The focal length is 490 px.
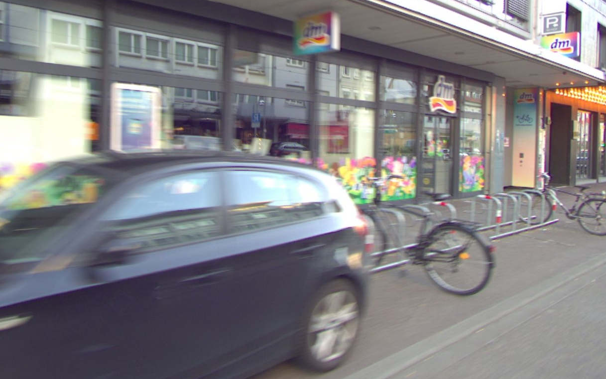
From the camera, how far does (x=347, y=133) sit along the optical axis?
10.7m

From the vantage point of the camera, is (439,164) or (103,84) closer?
(103,84)

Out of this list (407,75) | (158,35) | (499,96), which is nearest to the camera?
(158,35)

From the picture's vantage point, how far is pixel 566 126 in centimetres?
2100

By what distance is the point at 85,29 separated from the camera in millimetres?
5877

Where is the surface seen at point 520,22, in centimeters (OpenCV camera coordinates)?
(648, -488, 1576)

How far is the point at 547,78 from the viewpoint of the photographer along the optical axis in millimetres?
16712

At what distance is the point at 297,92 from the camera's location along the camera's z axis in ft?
28.8

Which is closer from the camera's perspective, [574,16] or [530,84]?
[530,84]

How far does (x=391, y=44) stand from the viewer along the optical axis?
1056 cm

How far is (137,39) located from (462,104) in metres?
10.8

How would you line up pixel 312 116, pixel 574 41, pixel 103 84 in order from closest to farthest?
pixel 103 84
pixel 312 116
pixel 574 41

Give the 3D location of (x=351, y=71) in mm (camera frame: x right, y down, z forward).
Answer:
(994, -2385, 10483)

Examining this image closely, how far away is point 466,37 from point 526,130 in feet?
30.6

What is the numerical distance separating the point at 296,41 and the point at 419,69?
4731 mm

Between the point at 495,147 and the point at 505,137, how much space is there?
3.50 ft

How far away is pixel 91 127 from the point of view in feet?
20.1

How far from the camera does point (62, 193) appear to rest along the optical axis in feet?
7.99

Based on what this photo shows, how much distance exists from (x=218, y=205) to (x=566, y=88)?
59.5 ft

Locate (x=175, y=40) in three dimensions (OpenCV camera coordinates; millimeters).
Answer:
(-2017, -2274, 7497)

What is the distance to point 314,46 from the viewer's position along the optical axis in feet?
25.6

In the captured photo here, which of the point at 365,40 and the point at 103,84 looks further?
the point at 365,40

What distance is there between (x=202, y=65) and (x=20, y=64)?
17.7 ft
